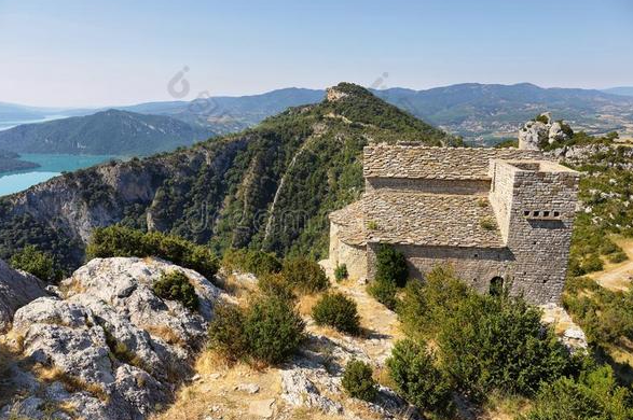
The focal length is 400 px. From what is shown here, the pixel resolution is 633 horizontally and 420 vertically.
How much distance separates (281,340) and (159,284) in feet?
12.9

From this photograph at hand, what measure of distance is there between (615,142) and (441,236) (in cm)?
4724

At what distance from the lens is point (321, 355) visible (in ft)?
31.9

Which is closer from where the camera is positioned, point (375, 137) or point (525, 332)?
point (525, 332)

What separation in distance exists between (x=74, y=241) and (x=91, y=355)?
6807cm

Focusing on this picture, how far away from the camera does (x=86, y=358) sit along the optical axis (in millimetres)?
7222

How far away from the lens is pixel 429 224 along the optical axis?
55.3 feet

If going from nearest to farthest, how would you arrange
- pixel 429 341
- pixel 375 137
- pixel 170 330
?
1. pixel 170 330
2. pixel 429 341
3. pixel 375 137

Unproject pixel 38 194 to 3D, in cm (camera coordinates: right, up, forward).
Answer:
(-4731, 266, 6783)

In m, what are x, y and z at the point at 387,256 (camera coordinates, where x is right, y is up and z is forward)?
(2.94, -1.94, 16.62)

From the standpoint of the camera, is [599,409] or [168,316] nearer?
[599,409]

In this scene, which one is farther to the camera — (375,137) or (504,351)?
(375,137)

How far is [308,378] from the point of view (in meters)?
8.26

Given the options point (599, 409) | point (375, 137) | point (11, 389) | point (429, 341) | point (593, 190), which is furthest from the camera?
point (375, 137)

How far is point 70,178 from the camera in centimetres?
7444

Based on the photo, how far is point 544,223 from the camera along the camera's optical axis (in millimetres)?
15218

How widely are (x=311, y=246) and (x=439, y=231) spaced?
4268 centimetres

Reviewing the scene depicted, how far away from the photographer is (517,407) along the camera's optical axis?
29.8 ft

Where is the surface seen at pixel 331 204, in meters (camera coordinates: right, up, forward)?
(2.28, 0.89, 60.70)

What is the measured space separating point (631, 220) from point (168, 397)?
140 ft

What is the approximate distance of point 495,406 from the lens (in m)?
9.24

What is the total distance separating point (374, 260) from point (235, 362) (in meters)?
9.38

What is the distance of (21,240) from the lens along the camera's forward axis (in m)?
56.3
